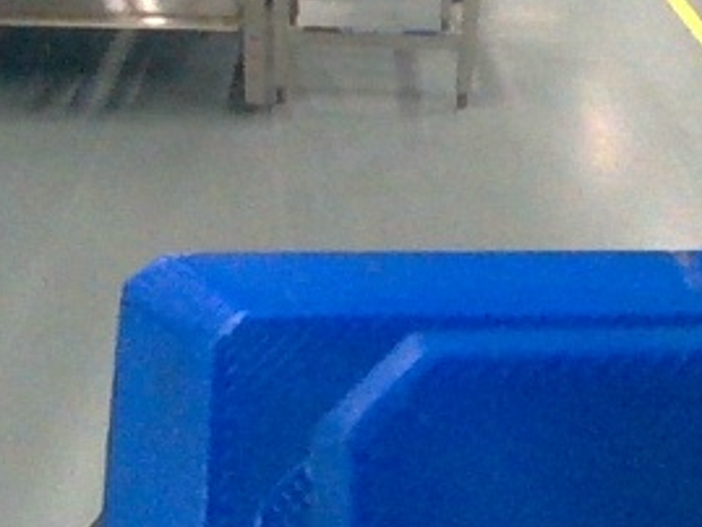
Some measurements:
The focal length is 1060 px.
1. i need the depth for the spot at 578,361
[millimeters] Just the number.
61
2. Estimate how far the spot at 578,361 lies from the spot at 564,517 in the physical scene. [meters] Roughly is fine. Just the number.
0.01
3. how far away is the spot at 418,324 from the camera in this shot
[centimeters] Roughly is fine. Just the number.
6
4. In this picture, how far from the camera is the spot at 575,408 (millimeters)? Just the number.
62
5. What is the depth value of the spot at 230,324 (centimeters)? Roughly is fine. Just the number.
6
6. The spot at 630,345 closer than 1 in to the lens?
no
